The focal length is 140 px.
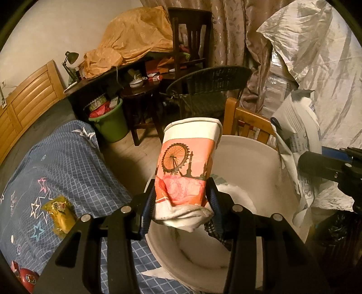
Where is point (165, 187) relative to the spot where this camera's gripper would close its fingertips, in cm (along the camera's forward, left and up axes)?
(-3.4, 1.2, 0.8)

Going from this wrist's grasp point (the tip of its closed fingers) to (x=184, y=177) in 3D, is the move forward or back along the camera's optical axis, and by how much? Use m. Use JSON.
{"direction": "back", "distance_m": 0.034}

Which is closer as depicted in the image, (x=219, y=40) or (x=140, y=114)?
(x=219, y=40)

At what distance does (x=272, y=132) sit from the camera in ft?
0.998

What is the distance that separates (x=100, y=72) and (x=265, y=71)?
4.076 feet

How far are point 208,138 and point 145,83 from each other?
0.906 m

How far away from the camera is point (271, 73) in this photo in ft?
1.645

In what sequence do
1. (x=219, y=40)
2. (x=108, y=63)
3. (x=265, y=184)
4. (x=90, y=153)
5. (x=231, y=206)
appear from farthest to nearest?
(x=108, y=63)
(x=219, y=40)
(x=90, y=153)
(x=265, y=184)
(x=231, y=206)

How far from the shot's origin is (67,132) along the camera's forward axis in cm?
44.1

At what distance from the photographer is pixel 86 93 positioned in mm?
882

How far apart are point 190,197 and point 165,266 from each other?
107mm

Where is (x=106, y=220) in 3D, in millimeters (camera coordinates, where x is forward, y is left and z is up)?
(64, 45, -42)

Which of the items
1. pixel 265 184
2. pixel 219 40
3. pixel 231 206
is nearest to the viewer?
pixel 231 206

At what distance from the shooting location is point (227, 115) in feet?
1.245

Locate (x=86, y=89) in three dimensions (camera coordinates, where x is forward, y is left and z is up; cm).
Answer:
(86.1, 79.4, 49.3)

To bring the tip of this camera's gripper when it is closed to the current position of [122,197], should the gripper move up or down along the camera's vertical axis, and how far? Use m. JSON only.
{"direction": "down", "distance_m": 0.066}

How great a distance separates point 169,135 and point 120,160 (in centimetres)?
101.2

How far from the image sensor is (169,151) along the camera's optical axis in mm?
113

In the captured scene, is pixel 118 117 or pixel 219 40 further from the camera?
pixel 118 117

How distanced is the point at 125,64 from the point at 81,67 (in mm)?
649

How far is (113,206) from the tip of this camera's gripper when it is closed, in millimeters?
170

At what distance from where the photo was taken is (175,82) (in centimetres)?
58.1

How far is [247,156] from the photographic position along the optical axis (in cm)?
25.6

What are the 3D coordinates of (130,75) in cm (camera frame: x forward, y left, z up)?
(105.2, 46.3, 65.5)

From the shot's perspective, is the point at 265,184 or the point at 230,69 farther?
the point at 230,69

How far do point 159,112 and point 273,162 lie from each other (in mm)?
999

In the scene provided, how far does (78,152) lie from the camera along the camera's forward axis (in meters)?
0.337
